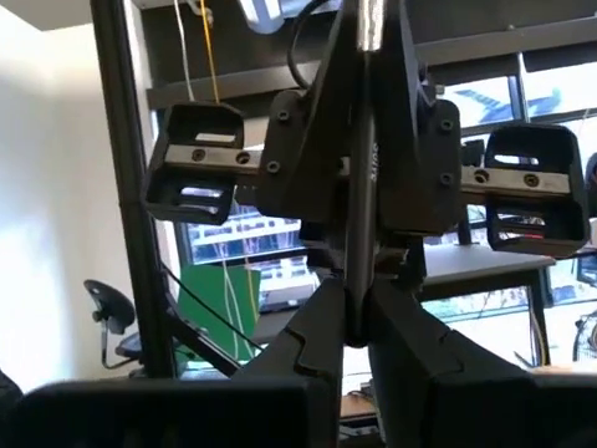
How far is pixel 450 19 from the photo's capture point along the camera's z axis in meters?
3.352

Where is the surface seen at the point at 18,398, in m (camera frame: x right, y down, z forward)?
(-0.411, 0.257, 0.611)

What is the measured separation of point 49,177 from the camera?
3.235m

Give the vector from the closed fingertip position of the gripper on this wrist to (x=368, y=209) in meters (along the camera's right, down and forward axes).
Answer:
(0.002, -0.023, 0.000)

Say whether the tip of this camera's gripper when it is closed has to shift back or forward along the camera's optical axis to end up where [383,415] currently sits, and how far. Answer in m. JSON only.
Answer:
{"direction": "back", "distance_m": 0.025}

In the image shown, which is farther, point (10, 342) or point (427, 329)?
point (10, 342)

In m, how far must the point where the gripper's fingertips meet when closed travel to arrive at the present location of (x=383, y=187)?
0.047

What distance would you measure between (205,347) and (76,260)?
3162 millimetres

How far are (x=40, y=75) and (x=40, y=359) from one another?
2.211 metres

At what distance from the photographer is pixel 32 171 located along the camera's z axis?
3.106 meters

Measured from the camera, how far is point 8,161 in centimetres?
293.2

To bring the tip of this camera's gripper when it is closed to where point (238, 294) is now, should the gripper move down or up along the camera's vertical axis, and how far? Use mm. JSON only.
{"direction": "down", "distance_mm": 480}

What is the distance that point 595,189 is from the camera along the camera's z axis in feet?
7.893

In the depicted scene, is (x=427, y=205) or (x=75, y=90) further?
(x=75, y=90)

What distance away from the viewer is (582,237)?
154 mm

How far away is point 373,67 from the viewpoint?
112 millimetres

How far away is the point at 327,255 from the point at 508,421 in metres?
0.162

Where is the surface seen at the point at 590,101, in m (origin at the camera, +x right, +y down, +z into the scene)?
(2.451, -1.029, 3.225)

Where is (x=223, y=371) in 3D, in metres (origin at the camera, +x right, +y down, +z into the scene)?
(-0.105, 0.208, 0.574)

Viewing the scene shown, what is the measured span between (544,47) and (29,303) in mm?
4435

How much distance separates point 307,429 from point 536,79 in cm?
401.5

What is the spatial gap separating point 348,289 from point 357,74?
61mm

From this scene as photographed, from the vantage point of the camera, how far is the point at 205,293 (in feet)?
9.871

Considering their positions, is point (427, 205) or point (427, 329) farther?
point (427, 205)

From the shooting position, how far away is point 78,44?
337.8 centimetres

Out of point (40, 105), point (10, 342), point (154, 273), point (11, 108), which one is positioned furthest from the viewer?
point (40, 105)

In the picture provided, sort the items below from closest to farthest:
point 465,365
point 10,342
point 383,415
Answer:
1. point 465,365
2. point 383,415
3. point 10,342
